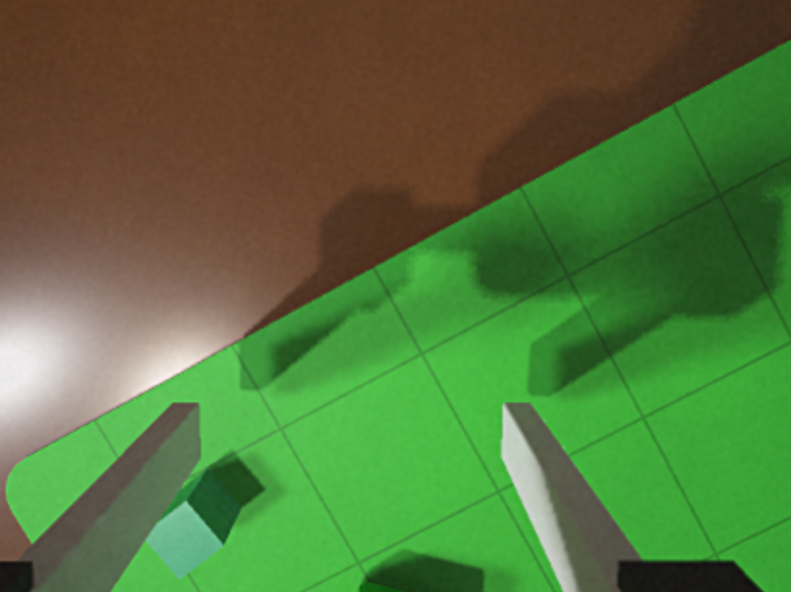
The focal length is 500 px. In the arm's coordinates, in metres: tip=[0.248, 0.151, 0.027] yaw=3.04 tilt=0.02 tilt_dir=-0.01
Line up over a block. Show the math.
Block: pixel (194, 525)
Spot straight below the gripper: (357, 397)
Offset right in the image: about -0.053 m
Offset up in the image: about -0.037 m
Image right, in the arm's axes = (cos(yaw), sin(yaw)) = (cos(3.04), sin(3.04)) = (-0.995, 0.101)
Image up, in the arm's axes = (-sin(yaw), cos(yaw)) = (-0.101, -0.995)
Move = offset right * image right + offset up * image up = -0.053 * (-0.995, 0.101) + (-0.037) * (-0.101, -0.995) = (0.056, 0.031) m
New position = tip + move = (0.248, 0.151) + (0.056, 0.031) = (0.304, 0.182) m
Distance to move = sqrt(0.056^2 + 0.031^2) = 0.064 m
Lined up before moving (within 0.02 m)? 0.064 >= 0.02, so no
